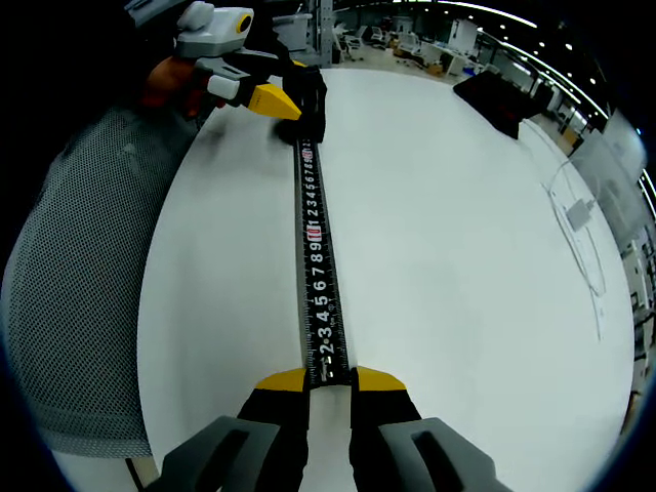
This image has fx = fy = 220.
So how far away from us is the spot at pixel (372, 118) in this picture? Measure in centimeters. 23.4
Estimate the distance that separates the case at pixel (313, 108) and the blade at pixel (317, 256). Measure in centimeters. 17.0
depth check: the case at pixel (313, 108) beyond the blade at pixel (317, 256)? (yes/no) yes
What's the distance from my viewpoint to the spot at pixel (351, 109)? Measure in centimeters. 24.4
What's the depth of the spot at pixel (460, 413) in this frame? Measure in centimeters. 10.5
